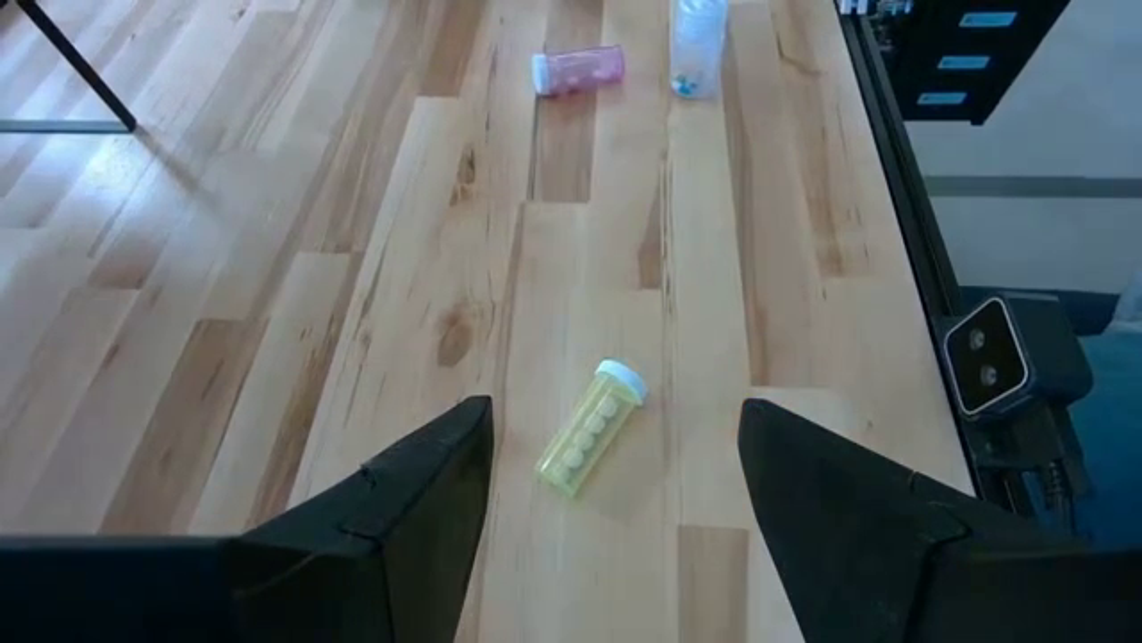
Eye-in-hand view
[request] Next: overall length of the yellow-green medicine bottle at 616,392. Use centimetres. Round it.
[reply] around 6 cm
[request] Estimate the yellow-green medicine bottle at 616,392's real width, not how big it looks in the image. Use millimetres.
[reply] My estimate is 22 mm.
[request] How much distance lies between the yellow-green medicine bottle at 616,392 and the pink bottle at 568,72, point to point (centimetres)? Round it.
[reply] 24 cm
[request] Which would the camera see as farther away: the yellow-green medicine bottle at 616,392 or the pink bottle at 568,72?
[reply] The pink bottle is deeper.
